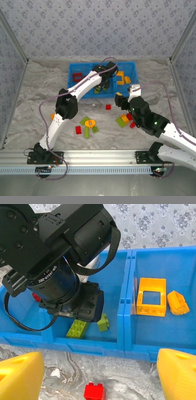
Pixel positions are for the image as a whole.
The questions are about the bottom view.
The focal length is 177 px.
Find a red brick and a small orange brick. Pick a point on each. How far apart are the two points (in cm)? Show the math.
Red brick: pixel (94, 392), depth ≈ 29.2 cm
Small orange brick: pixel (177, 303), depth ≈ 38.5 cm
Gap in the image plane ≈ 22.9 cm
Depth gap = 38.5 - 29.2 = 9.3 cm
Distance = sqrt(gap in the image plane^2 + depth gap^2) = sqrt(22.9^2 + 9.3^2) = 24.7 cm
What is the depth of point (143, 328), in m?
0.392
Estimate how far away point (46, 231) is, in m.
0.178
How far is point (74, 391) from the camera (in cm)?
32.9
